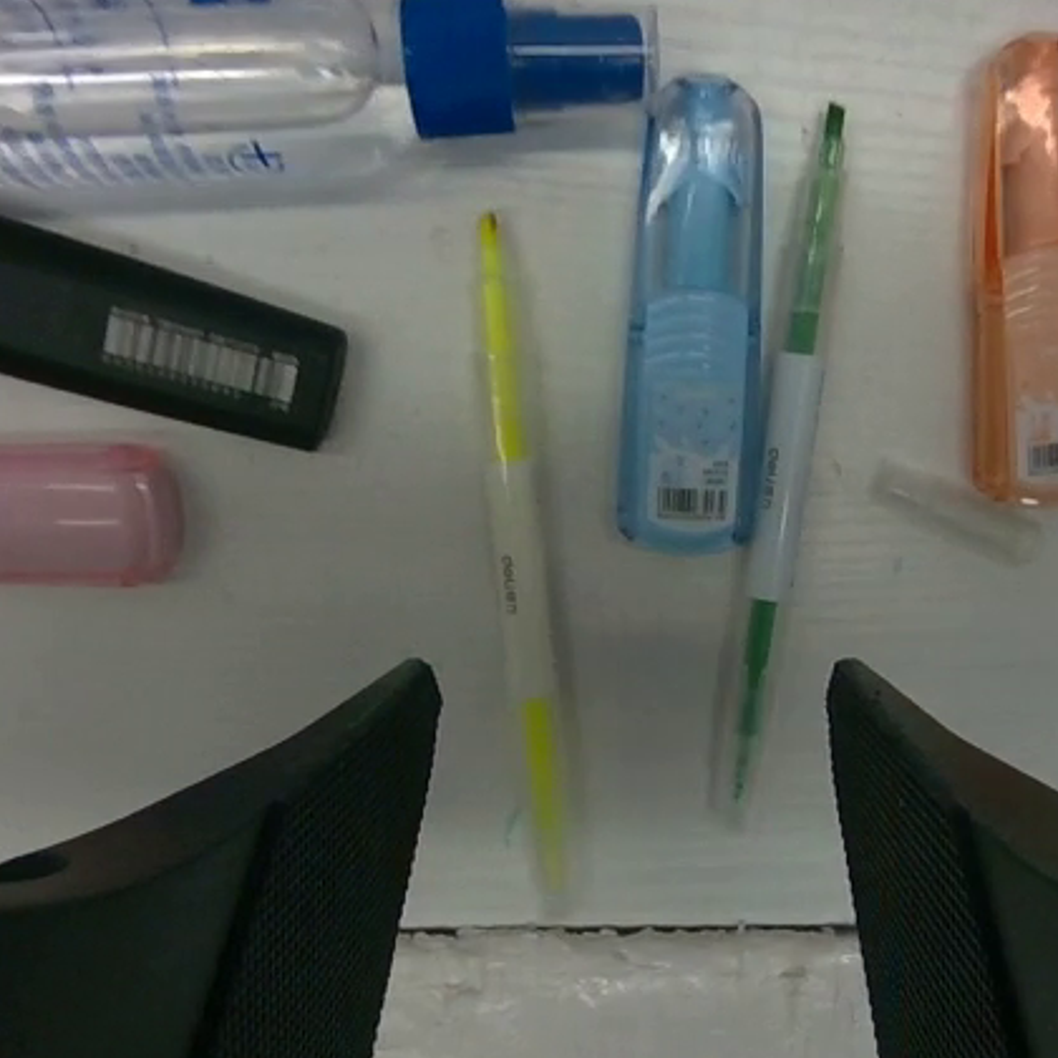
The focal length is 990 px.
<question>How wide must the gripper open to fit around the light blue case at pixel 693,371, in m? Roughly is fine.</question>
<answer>That'd be about 0.02m.</answer>
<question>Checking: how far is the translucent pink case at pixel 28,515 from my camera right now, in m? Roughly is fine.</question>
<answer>Somewhere near 0.18m.</answer>
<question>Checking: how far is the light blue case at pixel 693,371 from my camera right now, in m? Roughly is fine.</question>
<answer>About 0.18m from the camera.</answer>
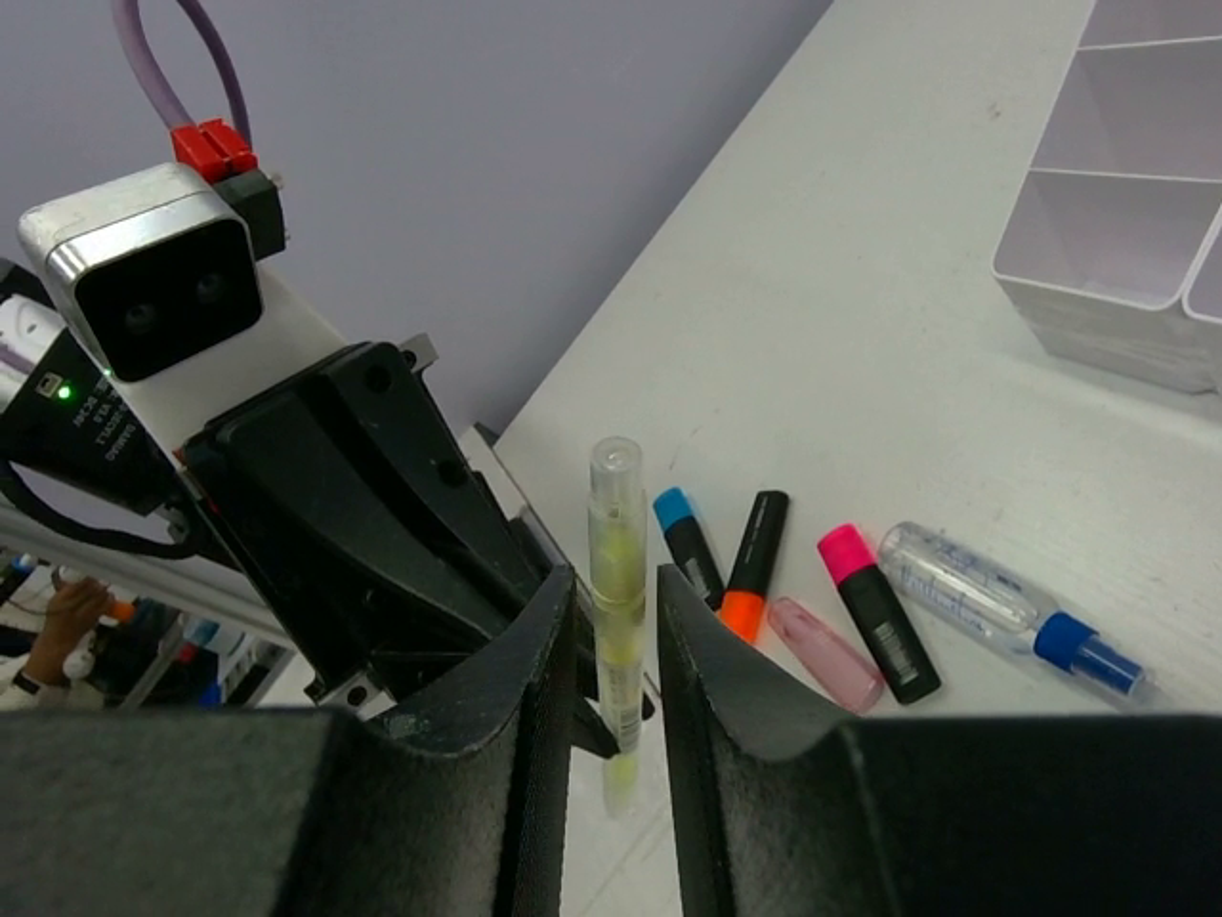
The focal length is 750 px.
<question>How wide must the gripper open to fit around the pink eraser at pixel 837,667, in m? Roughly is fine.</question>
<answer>That'd be about 0.03m.</answer>
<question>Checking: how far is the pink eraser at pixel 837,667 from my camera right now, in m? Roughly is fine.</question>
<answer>Somewhere near 0.40m.</answer>
